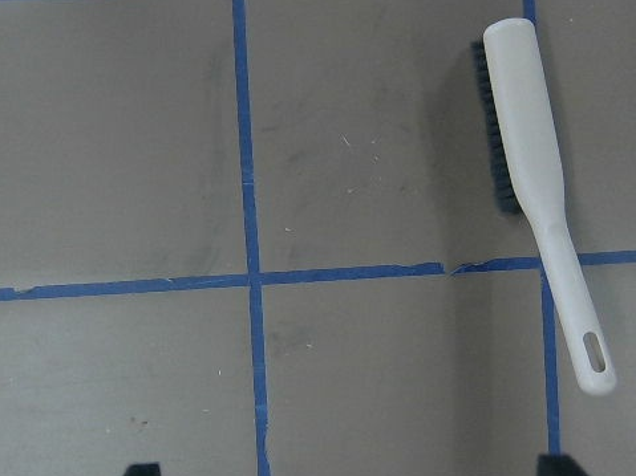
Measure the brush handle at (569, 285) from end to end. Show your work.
Actual size ≈ 12.0 cm
Edges: (551, 224), (601, 394)
Apparent size = √((601 − 551)² + (394 − 224)²) = 177 px
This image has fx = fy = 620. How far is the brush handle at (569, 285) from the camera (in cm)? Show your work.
Depth = focal length × actual size / apparent size = 620 × 12.0 / 177 = 42.0 cm
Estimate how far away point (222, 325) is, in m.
0.491
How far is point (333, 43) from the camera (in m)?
0.493
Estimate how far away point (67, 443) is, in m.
0.487
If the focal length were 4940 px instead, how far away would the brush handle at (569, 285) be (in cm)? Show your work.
Depth = focal length × actual size / apparent size = 4940 × 12.0 / 177 = 334.9 cm
